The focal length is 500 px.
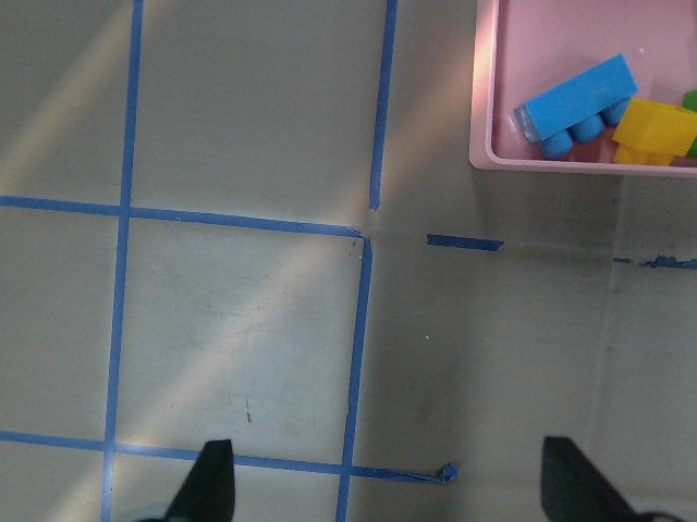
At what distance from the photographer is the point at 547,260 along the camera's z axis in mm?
493

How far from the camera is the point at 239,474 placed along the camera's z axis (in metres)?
0.512

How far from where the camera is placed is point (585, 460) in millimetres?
128

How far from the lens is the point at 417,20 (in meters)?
0.479

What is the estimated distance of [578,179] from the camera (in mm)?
488

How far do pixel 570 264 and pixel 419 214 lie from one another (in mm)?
155

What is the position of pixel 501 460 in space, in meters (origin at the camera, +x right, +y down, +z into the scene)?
(0.149, 0.202, 0.507)

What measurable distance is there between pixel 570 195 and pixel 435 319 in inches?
7.01

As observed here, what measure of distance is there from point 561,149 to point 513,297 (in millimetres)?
146

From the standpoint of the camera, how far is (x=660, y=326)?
496mm

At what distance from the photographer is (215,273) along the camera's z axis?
0.498 metres

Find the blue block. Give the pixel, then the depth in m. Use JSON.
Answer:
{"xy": [576, 99], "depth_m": 0.450}

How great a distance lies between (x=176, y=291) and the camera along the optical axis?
1.641 ft

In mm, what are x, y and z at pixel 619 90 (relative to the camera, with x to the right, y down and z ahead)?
(237, -152, 449)

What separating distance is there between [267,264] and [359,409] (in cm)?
17.2
